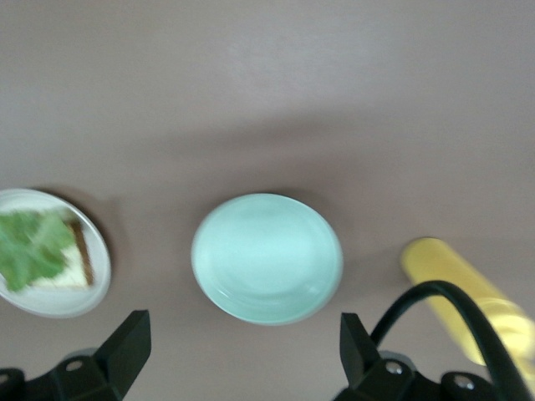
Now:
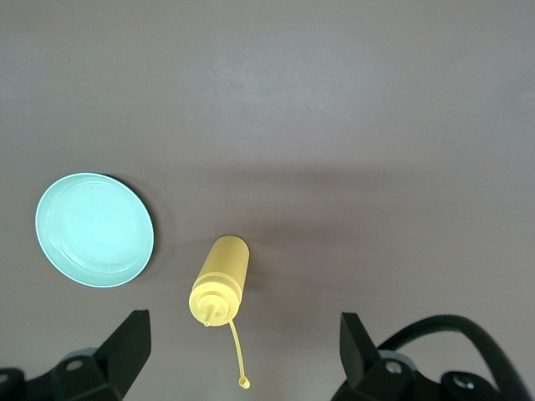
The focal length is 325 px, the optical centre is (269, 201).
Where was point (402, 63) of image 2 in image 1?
out of view
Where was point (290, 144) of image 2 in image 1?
[505, 112]
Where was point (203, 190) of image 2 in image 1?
[391, 189]
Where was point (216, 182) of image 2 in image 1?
[408, 177]
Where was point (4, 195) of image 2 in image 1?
[146, 237]
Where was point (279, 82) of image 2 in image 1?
[492, 31]
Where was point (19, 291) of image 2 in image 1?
[176, 337]
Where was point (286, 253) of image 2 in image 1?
[496, 247]
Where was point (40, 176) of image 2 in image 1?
[186, 208]
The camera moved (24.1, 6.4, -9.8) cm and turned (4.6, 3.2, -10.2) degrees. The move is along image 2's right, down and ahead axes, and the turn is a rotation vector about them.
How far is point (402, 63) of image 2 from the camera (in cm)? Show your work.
Same point in image 1: out of view, so can't triangulate
Depth by eye ≈ 46.9 cm
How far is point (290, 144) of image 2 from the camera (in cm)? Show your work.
Same point in image 1: (505, 112)
Lens distortion: small
Without the rotation = (505, 112) rotated by (-4.6, -3.2, 10.2) degrees = (485, 181)
Disparity in x = 485 − 290 = 195 px
Pixels from centre = 485 − 269 = 216 px
Depth = (focal length × move right − pixels from centre × move ahead) / disparity = (325 × 24.1 − 216 × (-9.8)) / 195 = (7832.5 − (-2116.8)) / 195 = 9949.3 / 195 = 51.0 cm
